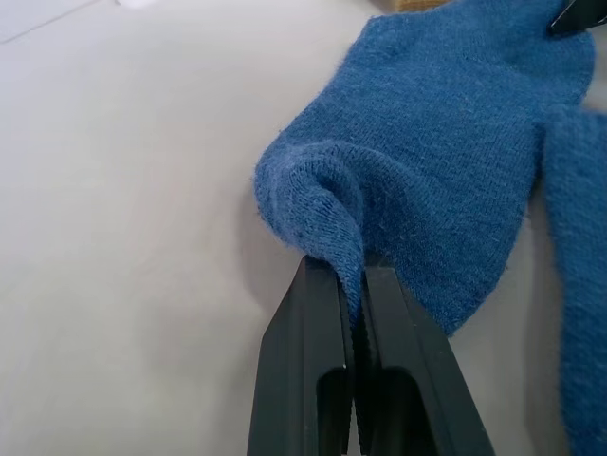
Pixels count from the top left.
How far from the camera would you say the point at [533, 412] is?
85 millimeters.
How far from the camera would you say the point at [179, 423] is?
86 millimeters.
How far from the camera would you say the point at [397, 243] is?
100 millimeters.
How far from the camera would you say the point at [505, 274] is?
104 millimeters.
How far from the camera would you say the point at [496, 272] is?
100 millimeters.
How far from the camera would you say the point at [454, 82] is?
143 millimeters.
